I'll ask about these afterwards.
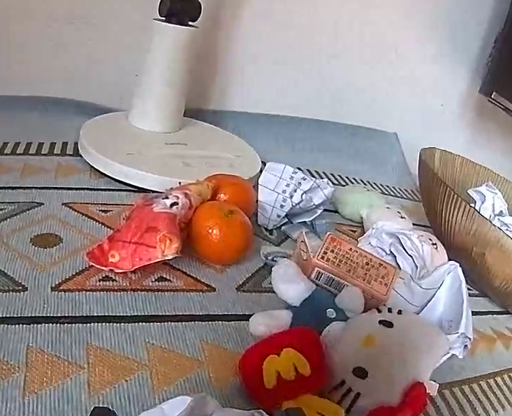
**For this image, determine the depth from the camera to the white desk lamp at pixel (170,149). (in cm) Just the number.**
34.7

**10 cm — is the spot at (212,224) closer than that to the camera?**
No

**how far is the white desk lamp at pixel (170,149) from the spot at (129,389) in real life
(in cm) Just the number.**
22.7

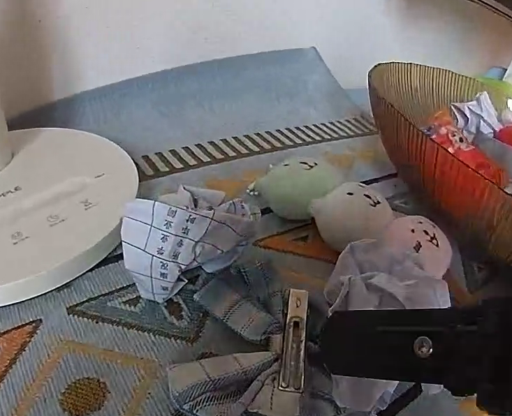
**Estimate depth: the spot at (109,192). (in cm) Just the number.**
21.5

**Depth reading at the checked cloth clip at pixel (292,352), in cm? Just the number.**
15.4

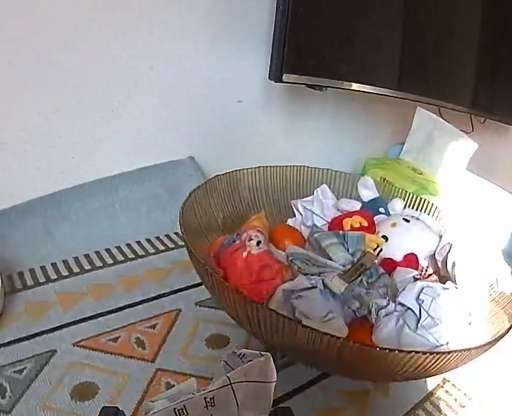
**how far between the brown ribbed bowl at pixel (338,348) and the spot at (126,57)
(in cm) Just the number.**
34.3

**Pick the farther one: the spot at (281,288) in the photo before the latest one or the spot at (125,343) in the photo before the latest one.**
spot at (281,288) in the photo before the latest one

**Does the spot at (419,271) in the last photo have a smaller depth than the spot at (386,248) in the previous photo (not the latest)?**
No

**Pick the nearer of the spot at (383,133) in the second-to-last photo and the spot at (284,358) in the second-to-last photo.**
spot at (284,358) in the second-to-last photo

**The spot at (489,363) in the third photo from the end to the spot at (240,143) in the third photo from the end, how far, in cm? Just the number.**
28.7

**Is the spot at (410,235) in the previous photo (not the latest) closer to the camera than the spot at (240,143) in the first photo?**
Yes

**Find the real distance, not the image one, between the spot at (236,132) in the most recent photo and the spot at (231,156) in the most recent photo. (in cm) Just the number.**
3.2

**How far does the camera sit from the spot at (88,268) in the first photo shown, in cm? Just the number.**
21.4

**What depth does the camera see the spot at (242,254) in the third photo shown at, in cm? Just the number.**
29.1

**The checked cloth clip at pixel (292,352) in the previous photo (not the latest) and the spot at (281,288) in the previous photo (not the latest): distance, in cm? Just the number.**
3.6

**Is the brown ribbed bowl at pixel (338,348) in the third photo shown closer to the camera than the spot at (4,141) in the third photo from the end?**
Yes

